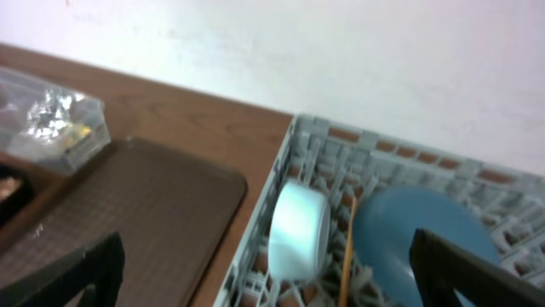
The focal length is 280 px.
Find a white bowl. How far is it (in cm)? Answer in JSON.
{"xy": [300, 226], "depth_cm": 28.9}
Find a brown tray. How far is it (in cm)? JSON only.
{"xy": [146, 192], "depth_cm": 50.0}
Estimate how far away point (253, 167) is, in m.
0.567
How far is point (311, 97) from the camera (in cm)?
65.1
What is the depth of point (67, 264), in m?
0.068
